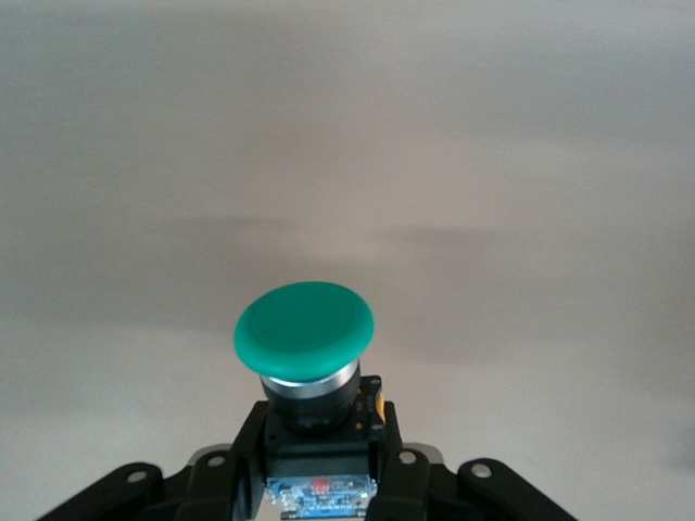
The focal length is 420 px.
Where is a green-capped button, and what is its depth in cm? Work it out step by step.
Pixel: (305, 330)
Endpoints: (235, 345), (373, 318)
Span in pixels = √((373 − 235)² + (345 − 318)²) = 141 px
Real span ≈ 3.9 cm
Distance = focal length × real span / span in pixels = 420 × 3.9 / 141 = 11.6 cm
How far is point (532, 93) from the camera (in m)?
0.164
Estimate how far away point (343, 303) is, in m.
0.123
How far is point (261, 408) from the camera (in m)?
0.150
